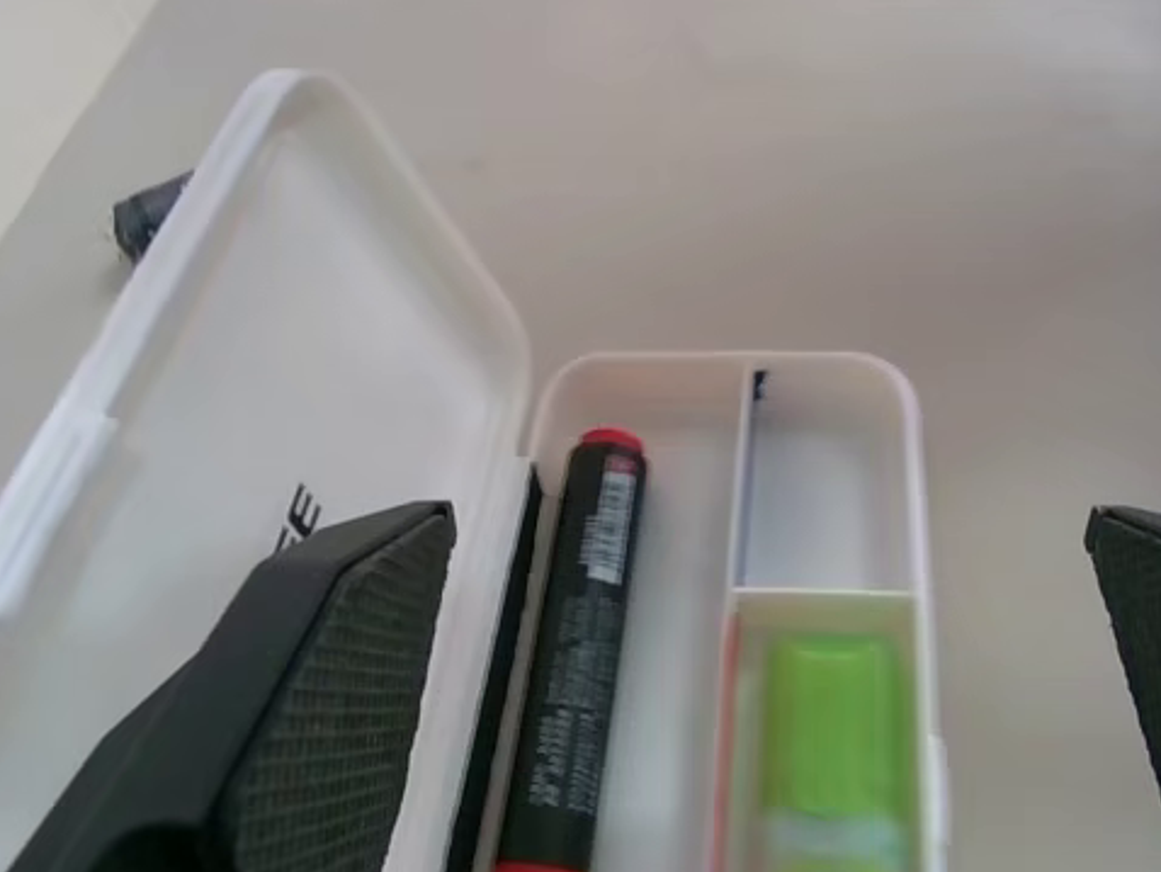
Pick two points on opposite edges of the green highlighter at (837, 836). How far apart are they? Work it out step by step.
True span ≈ 2.5 cm
Endpoints: (761, 836), (904, 836)
Span in pixels = 904 - 761 = 143 px
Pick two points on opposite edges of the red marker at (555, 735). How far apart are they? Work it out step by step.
True span ≈ 1.6 cm
Endpoints: (520, 730), (606, 744)
Span in pixels = √((606 - 520)² + (744 - 730)²) = 87 px
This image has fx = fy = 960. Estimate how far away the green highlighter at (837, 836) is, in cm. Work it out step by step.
Depth = focal length · true span / span in pixels = 960 · 2.5 / 143 = 16.8 cm
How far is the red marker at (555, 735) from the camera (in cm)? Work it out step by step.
Depth = focal length · true span / span in pixels = 960 · 1.6 / 87 = 17.7 cm
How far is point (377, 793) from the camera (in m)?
0.08
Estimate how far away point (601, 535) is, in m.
0.20
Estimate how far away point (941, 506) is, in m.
0.20
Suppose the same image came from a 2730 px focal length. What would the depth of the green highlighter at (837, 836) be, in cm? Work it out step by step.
Depth = focal length · true span / span in pixels = 2730 · 2.5 / 143 = 47.7 cm
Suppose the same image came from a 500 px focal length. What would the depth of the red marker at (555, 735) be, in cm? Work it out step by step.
Depth = focal length · true span / span in pixels = 500 · 1.6 / 87 = 9.2 cm
